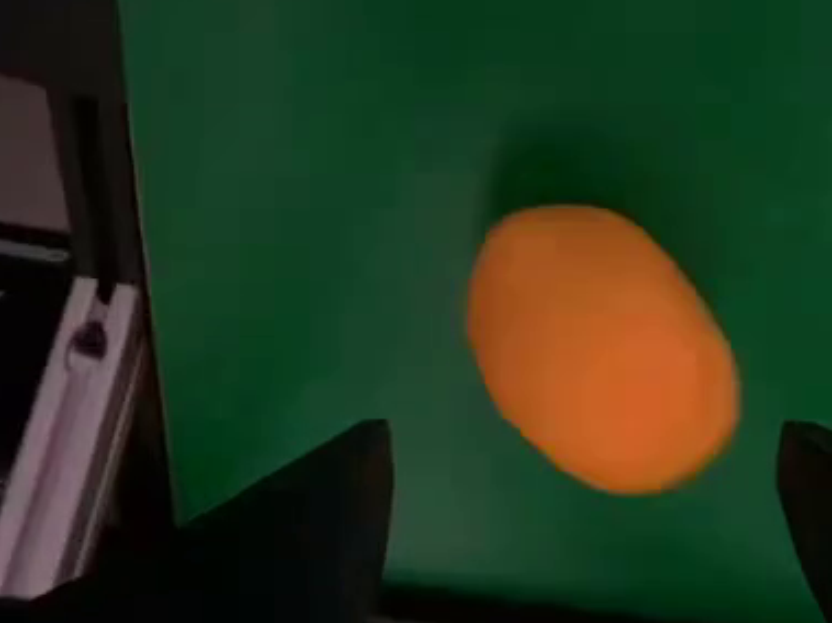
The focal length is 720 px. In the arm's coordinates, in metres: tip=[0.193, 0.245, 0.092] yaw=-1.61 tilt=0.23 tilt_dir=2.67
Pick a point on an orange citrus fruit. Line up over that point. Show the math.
Orange citrus fruit: pixel (600, 345)
Where the gripper would land: (597, 306)
Error right in the image ≈ 0.001 m
Error up in the image ≈ -0.008 m
Image right, in the arm's axes = (cos(yaw), sin(yaw)) = (cos(-1.61), sin(-1.61)) = (-0.039, -0.999)
Image up, in the arm's axes = (-sin(yaw), cos(yaw)) = (0.999, -0.039)
Move = error right × image right + error up × image up = 0.001 × (-0.039, -0.999) + (-0.008) × (0.999, -0.039) = (-0.008, -0.001) m
New position = tip + move = (0.193, 0.245) + (-0.008, -0.001) = (0.185, 0.244) m
Length of the move = √((-0.008)² + (-0.001)²) = 0.008 m
Lined up before the move (within 0.02 m)? 0.008 < 0.02, so yes
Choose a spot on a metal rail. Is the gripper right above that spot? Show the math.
Metal rail: pixel (49, 466)
Where the gripper would land: (597, 306)
Error right in the image ≈ -0.158 m
Error up in the image ≈ -0.074 m
Image right, in the arm's axes = (cos(yaw), sin(yaw)) = (cos(-1.61), sin(-1.61)) = (-0.039, -0.999)
Image up, in the arm's axes = (-sin(yaw), cos(yaw)) = (0.999, -0.039)
Move = error right × image right + error up × image up = -0.158 × (-0.039, -0.999) + (-0.074) × (0.999, -0.039) = (-0.068, 0.161) m
New position = tip + move = (0.193, 0.245) + (-0.068, 0.161) = (0.125, 0.406) m
Length of the move = √((-0.068)² + 0.161²) = 0.175 m
Lined up (within 0.02 m)? 0.175 ≥ 0.02, so no
